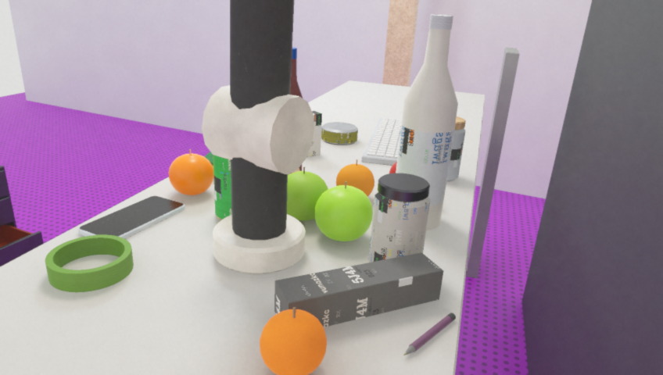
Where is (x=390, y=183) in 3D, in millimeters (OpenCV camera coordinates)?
(70, -5, 577)

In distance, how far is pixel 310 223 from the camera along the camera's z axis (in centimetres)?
72.8

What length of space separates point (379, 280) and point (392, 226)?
7.8 centimetres

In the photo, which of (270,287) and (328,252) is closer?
(270,287)

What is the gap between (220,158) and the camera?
0.68 m

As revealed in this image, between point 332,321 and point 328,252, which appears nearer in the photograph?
point 332,321

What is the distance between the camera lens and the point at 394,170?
2.749 ft

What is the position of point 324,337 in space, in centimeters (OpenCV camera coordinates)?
(-0.7, 13.2, 42.9)

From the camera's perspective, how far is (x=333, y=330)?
50.1 centimetres

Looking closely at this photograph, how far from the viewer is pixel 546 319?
1.51 m

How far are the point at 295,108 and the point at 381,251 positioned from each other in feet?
0.65

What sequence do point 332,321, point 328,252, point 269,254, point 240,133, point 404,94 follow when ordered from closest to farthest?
1. point 332,321
2. point 240,133
3. point 269,254
4. point 328,252
5. point 404,94

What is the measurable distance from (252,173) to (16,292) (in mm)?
286

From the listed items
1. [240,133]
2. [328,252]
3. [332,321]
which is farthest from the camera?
[328,252]

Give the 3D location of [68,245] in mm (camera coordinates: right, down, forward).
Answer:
(-316, 70, 587)

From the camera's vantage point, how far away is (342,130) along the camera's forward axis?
1101mm

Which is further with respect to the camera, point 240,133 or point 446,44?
point 446,44

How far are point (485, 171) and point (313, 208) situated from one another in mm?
1494

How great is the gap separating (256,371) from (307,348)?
6.4 centimetres

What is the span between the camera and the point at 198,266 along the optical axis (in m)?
0.60

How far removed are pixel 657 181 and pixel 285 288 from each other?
683mm

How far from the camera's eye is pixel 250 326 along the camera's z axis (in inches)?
19.67

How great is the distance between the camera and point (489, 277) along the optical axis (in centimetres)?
223.1
